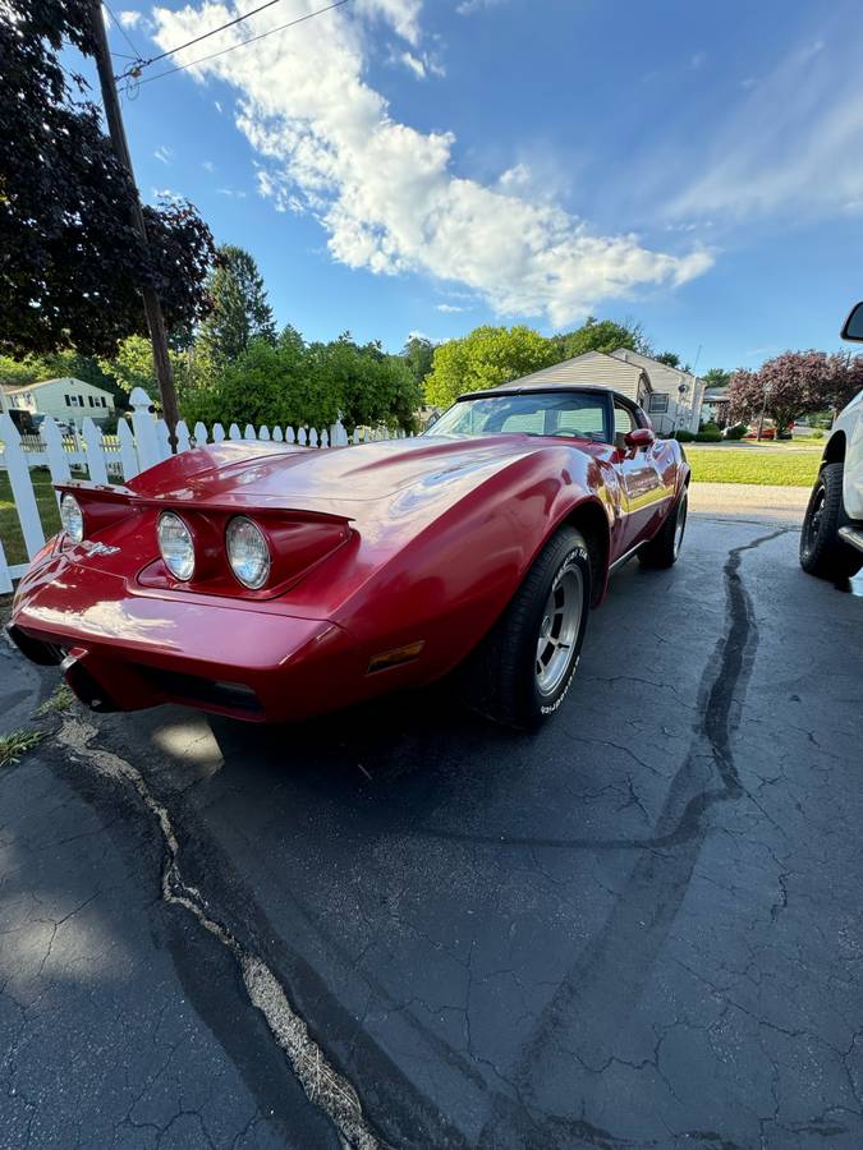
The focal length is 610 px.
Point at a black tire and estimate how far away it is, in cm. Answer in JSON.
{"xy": [523, 633], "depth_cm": 207.2}
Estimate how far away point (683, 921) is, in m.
1.628
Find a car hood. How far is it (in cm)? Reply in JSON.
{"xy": [327, 473], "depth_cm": 228.0}
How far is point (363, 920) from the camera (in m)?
1.637
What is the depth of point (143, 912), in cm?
165.7
